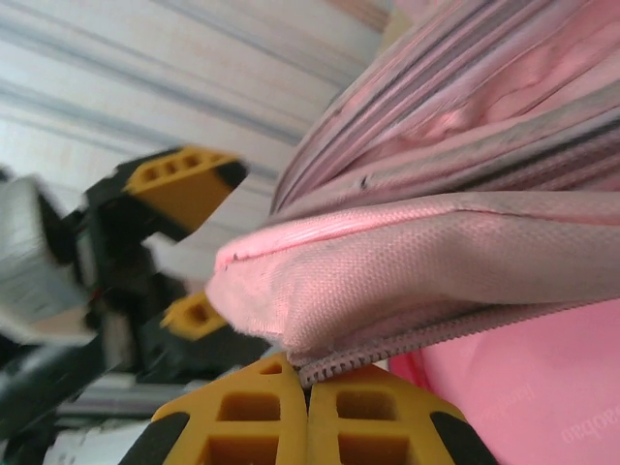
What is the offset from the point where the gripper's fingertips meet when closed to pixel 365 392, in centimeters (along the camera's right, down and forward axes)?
(1.0, -0.4, -2.3)

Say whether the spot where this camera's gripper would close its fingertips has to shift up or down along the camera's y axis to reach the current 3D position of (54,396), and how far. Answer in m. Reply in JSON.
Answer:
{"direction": "down", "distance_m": 0.055}

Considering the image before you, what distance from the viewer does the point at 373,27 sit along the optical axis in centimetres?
61.8

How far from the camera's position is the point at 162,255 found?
2.062ft

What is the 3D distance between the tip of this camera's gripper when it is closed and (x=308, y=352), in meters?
0.02

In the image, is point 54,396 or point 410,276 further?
point 54,396

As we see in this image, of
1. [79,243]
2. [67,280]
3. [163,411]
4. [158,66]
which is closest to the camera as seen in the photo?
[163,411]

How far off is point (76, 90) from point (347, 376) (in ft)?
1.92

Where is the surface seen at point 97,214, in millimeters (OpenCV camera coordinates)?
(-113, -8, 203)

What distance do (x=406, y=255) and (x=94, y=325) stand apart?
175 mm

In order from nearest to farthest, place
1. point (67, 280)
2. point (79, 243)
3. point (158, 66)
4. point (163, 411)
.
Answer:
point (163, 411), point (67, 280), point (79, 243), point (158, 66)

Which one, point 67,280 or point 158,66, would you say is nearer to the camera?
point 67,280

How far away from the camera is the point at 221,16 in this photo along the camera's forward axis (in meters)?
0.54

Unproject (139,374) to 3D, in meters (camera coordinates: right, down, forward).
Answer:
(-0.081, 0.069, 0.182)

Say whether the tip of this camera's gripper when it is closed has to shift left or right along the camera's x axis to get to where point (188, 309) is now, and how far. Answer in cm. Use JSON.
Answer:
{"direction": "left", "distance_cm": 5.3}

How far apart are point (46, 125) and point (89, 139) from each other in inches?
2.10

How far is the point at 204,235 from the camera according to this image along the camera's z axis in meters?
0.64

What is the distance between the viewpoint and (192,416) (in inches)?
2.44

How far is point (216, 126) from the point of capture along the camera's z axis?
589 millimetres

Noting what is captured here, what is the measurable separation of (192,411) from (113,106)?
57.2cm

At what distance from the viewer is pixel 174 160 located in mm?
219

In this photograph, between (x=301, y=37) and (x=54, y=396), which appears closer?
(x=54, y=396)

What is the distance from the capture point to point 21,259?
5.30 inches

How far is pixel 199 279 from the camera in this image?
2.179 ft

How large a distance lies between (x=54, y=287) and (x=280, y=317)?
121 mm

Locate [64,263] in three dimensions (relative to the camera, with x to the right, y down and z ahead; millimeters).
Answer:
(-100, 14, 156)

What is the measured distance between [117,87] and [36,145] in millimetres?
136
